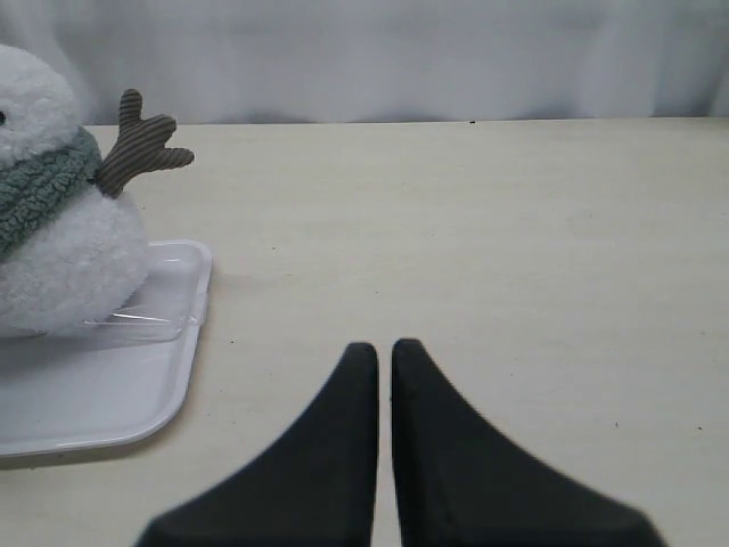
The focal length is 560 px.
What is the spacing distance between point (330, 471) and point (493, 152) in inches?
24.02

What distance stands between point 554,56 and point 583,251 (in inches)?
12.29

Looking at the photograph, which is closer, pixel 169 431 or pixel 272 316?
pixel 169 431

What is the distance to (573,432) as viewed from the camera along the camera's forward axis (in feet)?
1.07

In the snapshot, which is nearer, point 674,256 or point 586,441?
point 586,441

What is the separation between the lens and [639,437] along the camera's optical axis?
322 millimetres

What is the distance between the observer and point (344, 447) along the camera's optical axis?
0.07m

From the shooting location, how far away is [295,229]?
50.7cm

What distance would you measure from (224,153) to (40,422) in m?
0.38

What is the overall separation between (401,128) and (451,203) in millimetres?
194

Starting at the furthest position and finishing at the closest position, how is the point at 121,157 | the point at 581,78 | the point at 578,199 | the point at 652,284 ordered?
the point at 581,78
the point at 578,199
the point at 652,284
the point at 121,157

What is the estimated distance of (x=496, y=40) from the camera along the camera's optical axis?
0.67m

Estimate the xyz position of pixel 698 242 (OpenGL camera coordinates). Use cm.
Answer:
(28.7, 0.7, -48.4)

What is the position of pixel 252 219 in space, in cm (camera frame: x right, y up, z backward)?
(-10.3, 2.9, -52.3)

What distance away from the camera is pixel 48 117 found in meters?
0.33

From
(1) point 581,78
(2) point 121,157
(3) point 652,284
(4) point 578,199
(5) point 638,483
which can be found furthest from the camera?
(1) point 581,78

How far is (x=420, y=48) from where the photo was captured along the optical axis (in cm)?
67.3

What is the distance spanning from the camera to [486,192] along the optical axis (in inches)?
22.15

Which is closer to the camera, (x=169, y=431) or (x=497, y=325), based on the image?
(x=169, y=431)

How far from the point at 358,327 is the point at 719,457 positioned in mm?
226

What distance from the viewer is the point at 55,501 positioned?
0.29m

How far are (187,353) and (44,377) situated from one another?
88 millimetres

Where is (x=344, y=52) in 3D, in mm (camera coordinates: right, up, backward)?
(-22, 237, -676)
